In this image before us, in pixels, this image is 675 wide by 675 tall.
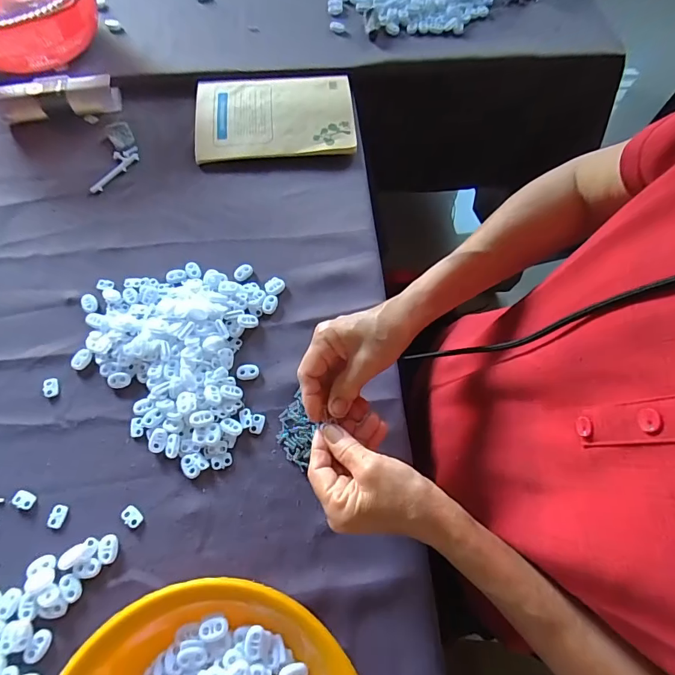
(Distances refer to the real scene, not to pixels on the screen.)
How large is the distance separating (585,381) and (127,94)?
673mm

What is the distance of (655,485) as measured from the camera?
21.3 cm

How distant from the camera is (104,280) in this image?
468mm

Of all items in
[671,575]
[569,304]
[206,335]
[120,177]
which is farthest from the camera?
[120,177]

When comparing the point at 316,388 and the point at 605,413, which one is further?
the point at 316,388

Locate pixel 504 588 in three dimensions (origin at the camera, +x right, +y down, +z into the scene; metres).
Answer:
(0.114, 0.171, 0.281)

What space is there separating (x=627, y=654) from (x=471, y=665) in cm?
40.3

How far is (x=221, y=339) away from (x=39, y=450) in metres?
0.20

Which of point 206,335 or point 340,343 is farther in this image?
point 206,335

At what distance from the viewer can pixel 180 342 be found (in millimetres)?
423

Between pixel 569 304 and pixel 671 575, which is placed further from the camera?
pixel 569 304

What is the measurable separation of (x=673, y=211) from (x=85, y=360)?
500 mm

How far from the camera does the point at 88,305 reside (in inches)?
17.82

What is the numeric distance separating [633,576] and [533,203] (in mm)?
288

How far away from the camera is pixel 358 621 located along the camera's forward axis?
1.119ft

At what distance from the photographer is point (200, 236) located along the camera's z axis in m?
0.49

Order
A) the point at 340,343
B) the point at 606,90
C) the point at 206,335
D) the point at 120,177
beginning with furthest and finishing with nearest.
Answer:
the point at 606,90 → the point at 120,177 → the point at 206,335 → the point at 340,343

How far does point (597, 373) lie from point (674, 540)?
9.4cm

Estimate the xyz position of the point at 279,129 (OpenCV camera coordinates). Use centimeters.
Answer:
(-7.6, -27.4, 54.3)

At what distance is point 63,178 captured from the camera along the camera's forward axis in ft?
1.76

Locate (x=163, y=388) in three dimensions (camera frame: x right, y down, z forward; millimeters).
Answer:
(-173, 50, 408)

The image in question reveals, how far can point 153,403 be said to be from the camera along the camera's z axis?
406 mm

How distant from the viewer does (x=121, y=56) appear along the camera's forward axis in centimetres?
60.7
